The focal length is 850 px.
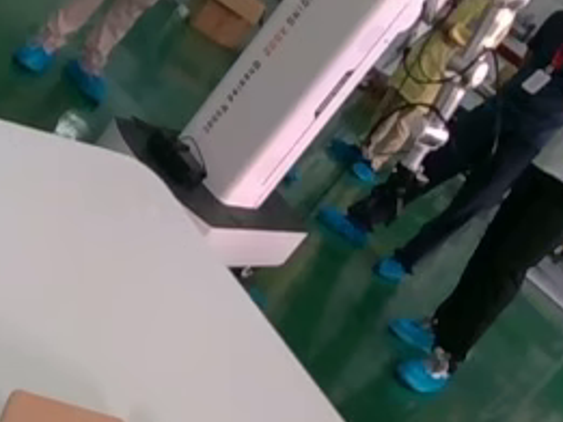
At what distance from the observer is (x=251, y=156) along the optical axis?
217.3 cm

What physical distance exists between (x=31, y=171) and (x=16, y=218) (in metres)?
0.10

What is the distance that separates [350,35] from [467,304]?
40.41 inches

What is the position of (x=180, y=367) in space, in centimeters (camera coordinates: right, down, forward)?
(-8.7, 13.2, 73.9)

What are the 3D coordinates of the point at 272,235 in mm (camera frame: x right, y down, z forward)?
(-25, 62, 2271)

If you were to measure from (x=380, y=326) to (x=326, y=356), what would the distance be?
46.7 cm

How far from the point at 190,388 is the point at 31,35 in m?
2.38

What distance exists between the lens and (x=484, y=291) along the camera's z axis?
264.3cm

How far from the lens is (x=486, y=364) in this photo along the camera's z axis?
312.0cm

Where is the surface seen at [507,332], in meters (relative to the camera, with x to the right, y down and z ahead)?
(0.929, 0.493, 3.581)

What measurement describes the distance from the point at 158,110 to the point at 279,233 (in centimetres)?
89.5

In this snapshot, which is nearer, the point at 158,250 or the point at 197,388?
the point at 197,388

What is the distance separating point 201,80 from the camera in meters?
3.69

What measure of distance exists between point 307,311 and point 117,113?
34.15 inches

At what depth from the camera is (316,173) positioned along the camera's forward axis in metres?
3.63

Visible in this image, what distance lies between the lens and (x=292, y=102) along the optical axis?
2.12m

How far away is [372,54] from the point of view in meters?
2.12

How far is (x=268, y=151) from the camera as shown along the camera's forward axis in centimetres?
217.0

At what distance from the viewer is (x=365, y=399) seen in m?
2.30
